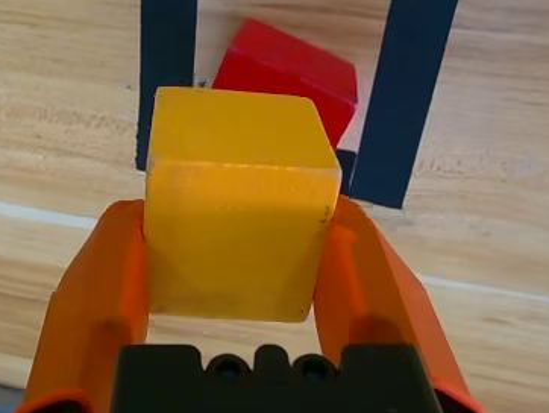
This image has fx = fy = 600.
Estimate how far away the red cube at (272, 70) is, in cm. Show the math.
Physical size ≈ 4.0 cm
Edge pixels: (227, 47), (355, 113)
Apparent size = √((355 - 227)² + (113 - 47)²) = 144 px
Depth = focal length · physical size / apparent size = 600 · 4.0 / 144 = 16.7 cm
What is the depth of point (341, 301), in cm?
11.1
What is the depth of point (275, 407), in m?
0.073
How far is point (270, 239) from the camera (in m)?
0.126
